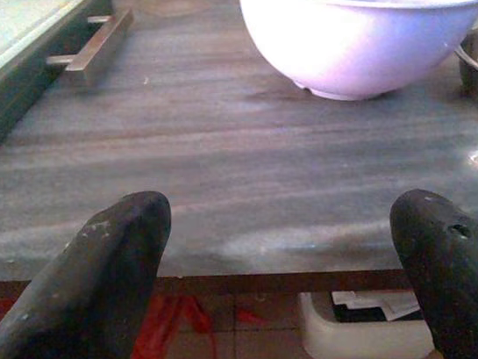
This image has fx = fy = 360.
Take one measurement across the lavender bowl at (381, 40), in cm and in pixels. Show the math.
Real size ≈ 10.7 cm
Edge pixels: (253, 40), (461, 40)
Size in pixels = 461 - 253 = 208 px
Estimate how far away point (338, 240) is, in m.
0.14
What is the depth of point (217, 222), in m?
0.14
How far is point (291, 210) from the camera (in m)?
0.15
